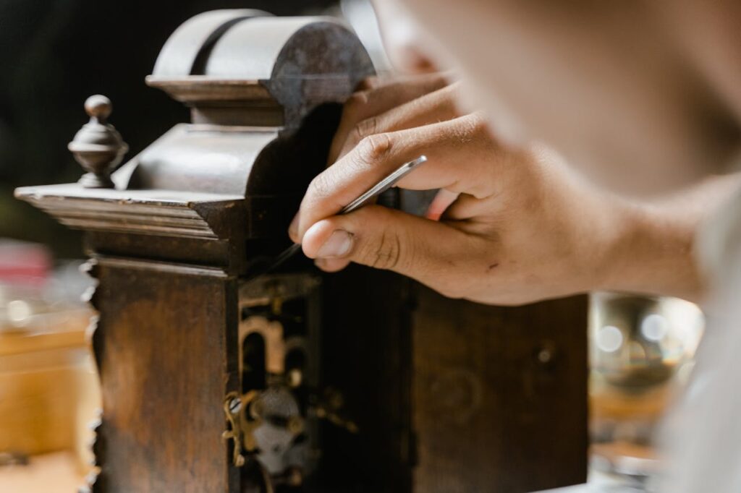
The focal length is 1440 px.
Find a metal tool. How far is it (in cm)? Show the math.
Position in the image: (347, 210)
Edge pixels: (250, 277), (426, 157)
Apparent size = sqrt((426 - 250)^2 + (277 - 157)^2) = 213 px
Actual size: about 8.0 cm
Distance from the camera = focal length * actual size / apparent size = 1440 * 8.0 / 213 = 54.1 cm
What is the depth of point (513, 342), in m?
0.692
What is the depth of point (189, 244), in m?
0.582
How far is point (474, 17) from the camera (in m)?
0.371
